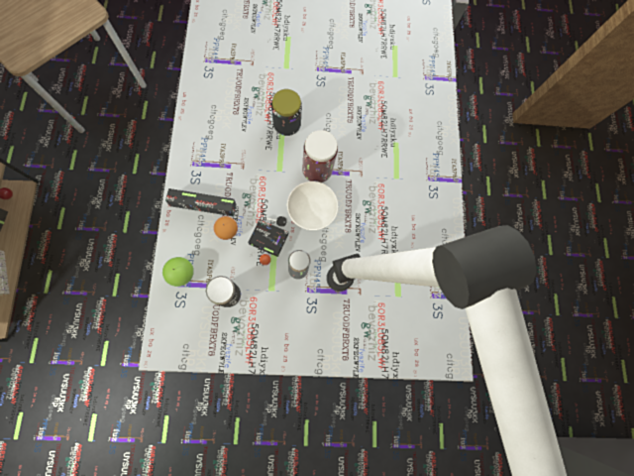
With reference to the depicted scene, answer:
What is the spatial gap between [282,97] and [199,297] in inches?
22.31

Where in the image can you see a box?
[201,202]

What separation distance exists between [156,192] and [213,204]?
99.8 centimetres

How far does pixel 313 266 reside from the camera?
1024 millimetres

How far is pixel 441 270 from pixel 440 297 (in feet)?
2.470

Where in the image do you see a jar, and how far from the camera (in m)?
[319,156], 0.935 m

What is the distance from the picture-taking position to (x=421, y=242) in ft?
3.479

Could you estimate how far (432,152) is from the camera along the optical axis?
1.129 m

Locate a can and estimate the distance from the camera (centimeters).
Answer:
[298,264], 88.7 centimeters

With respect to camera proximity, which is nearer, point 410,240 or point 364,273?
point 364,273

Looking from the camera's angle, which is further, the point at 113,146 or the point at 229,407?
the point at 113,146

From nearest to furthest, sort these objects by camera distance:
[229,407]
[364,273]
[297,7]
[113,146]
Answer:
[364,273]
[297,7]
[229,407]
[113,146]

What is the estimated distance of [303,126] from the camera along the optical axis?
3.675 feet

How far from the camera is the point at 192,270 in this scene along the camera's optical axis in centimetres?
96.0

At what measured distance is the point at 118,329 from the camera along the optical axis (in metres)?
1.686

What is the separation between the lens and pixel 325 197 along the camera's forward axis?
1.054m

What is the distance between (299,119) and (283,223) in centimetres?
29.2

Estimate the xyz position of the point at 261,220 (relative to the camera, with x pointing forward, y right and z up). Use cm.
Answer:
(101.3, -14.9, 4.6)

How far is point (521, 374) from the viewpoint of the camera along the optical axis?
0.300 metres

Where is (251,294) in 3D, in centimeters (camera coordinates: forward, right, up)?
(99.5, -17.2, -14.6)
